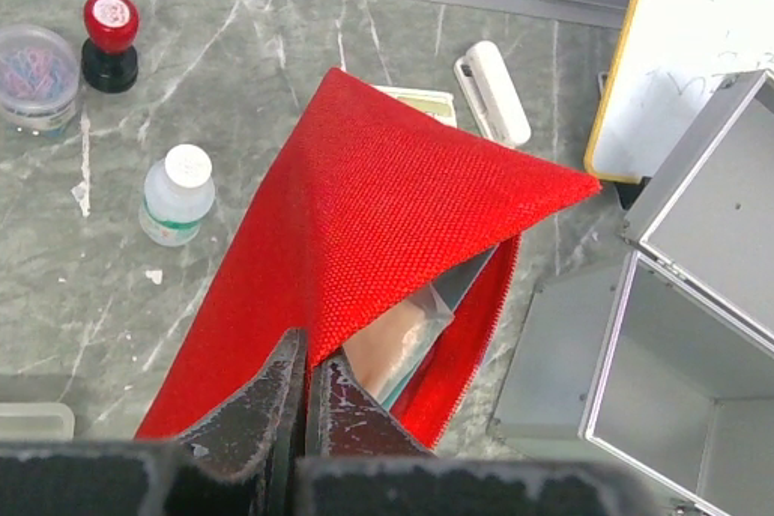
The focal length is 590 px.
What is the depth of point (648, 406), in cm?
58.1
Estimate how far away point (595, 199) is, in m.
0.62
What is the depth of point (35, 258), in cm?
41.0
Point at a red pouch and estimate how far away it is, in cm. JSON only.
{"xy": [379, 197], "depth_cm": 15.1}
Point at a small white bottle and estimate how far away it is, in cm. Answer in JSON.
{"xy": [179, 185], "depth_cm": 35.7}
